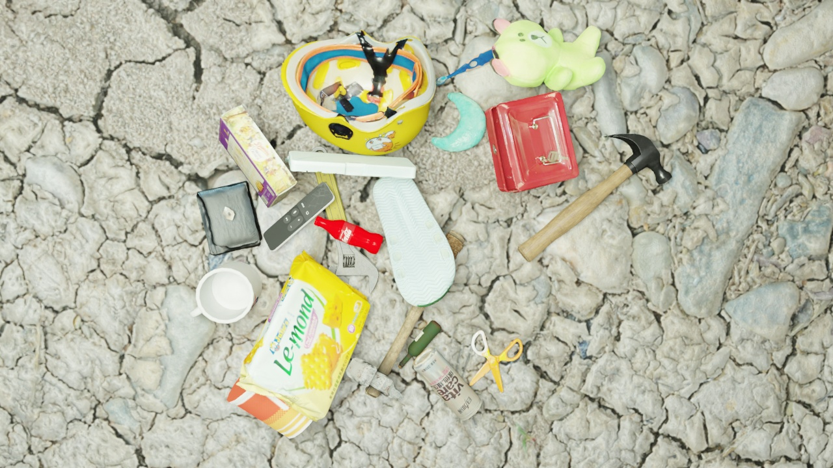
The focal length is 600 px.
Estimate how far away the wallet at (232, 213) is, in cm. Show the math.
Edges: (222, 186), (236, 250)
True size across the view ≈ 11.2 cm
Size in pixels = √((236 − 222)² + (250 − 186)²) = 66 px
Distance = focal length × true size ÷ size in pixels = 600 × 11.2 ÷ 66 = 101.8 cm
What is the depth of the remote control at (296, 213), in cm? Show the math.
Edges: (267, 245), (330, 190)
True size across the view ≈ 14.4 cm
Size in pixels = √((330 − 267)² + (245 − 190)²) = 84 px
Distance = focal length × true size ÷ size in pixels = 600 × 14.4 ÷ 84 = 102.9 cm
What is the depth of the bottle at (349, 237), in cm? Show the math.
Edges: (314, 220), (381, 246)
True size across the view ≈ 12.2 cm
Size in pixels = √((381 − 314)² + (246 − 220)²) = 72 px
Distance = focal length × true size ÷ size in pixels = 600 × 12.2 ÷ 72 = 101.7 cm
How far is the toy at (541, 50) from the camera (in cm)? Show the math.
Edges: (492, 51), (605, 62)
True size across the view ≈ 19.2 cm
Size in pixels = √((605 − 492)² + (62 − 51)²) = 114 px
Distance = focal length × true size ÷ size in pixels = 600 × 19.2 ÷ 114 = 101.1 cm
